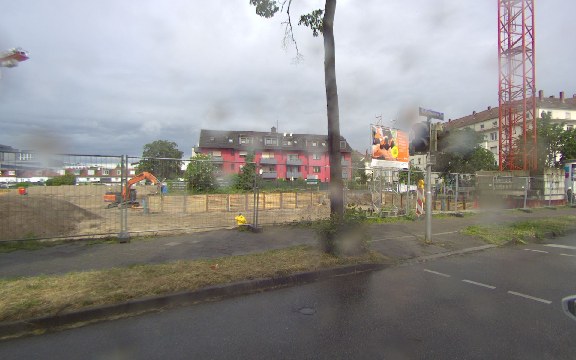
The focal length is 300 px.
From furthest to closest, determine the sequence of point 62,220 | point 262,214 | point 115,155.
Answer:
point 262,214 > point 62,220 > point 115,155

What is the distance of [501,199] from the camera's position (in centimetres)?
2685

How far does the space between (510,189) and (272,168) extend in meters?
45.4

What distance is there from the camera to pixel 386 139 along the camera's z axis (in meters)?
15.2

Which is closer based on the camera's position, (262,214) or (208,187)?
(262,214)

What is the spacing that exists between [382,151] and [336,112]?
31.0 feet

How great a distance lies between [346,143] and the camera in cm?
6989

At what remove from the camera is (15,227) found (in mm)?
21914

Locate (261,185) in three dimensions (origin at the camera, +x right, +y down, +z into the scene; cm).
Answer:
(-509, 58, 5163)

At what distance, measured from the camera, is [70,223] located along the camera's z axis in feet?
84.9

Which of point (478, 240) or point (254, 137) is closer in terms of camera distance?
point (478, 240)

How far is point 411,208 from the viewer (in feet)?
43.5

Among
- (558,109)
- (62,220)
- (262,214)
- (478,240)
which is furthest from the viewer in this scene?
(558,109)

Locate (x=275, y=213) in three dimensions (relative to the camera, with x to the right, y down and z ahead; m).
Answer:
(-1.83, 3.76, 36.83)

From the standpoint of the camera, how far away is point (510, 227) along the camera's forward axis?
30.5ft

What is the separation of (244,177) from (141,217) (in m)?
18.9

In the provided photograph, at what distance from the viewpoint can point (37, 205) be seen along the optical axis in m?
29.6

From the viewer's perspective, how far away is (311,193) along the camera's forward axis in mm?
51732

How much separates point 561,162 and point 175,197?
147 feet

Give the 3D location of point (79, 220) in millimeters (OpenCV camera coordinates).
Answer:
(-20287, 3594, 28391)

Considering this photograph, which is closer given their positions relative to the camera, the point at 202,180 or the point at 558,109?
the point at 202,180

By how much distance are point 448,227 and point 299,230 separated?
16.7 ft

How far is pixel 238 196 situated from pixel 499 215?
35.9m
